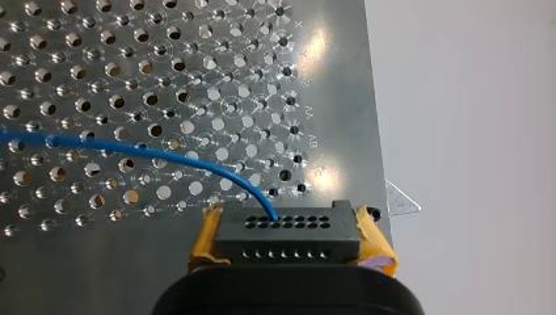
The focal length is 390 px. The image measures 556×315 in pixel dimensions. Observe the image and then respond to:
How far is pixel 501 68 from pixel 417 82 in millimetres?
76

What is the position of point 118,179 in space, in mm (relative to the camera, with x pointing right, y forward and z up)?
(-101, 248, -7)

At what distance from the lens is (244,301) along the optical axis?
0.078 meters

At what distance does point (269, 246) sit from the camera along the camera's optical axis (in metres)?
0.109

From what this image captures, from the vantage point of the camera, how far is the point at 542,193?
13.16 inches

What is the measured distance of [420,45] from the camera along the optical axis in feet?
0.994

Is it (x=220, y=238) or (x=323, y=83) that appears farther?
(x=323, y=83)

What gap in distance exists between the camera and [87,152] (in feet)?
0.802

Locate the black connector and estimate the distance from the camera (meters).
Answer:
(289, 238), 0.109 meters

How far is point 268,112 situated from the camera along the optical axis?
0.265 meters

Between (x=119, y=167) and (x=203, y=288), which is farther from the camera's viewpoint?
(x=119, y=167)

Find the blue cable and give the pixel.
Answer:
(130, 146)

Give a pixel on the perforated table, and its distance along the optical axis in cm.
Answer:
(197, 79), 25.9 cm

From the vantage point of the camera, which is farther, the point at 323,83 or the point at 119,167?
the point at 323,83

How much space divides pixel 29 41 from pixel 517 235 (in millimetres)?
385

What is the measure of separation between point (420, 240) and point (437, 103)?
10.8 cm

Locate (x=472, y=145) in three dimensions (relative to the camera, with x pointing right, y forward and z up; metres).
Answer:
(0.154, 0.317, 0.019)

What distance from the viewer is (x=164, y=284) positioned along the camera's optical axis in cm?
25.4

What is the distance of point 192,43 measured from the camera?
0.842ft

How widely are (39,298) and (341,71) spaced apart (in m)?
0.241
